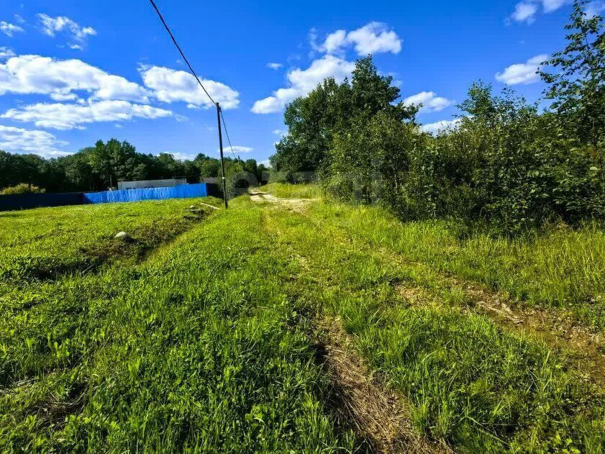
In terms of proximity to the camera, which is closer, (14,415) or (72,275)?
(14,415)

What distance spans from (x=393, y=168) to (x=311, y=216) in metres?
4.27

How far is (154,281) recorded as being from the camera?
16.1ft

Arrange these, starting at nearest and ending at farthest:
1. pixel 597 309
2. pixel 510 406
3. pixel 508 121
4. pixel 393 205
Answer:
pixel 510 406 → pixel 597 309 → pixel 508 121 → pixel 393 205

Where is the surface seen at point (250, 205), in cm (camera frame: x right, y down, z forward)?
(-386, -165, 2033)

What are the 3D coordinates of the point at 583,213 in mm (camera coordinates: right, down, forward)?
(5444, -275, 5229)

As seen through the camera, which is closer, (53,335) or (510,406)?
(510,406)

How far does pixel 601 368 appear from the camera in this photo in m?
2.64

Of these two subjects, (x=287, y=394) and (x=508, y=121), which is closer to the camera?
(x=287, y=394)

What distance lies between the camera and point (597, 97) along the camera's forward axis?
4.59 metres

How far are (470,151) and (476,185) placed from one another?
40.9 inches

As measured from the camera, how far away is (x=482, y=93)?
12.7m

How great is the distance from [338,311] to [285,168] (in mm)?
39304

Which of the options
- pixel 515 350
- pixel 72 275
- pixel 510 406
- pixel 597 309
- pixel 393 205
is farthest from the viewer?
pixel 393 205

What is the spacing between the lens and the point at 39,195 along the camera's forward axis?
109 ft

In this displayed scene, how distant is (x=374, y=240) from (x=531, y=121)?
15.0 feet

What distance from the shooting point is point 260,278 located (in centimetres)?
493

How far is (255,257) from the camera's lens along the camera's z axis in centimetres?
630

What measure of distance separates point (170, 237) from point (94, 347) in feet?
25.1

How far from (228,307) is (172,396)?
164cm

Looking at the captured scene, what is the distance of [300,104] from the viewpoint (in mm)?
38110

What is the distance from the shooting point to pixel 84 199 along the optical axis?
3653 cm

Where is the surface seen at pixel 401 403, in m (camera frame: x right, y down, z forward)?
(0.84, 1.49, 2.33)
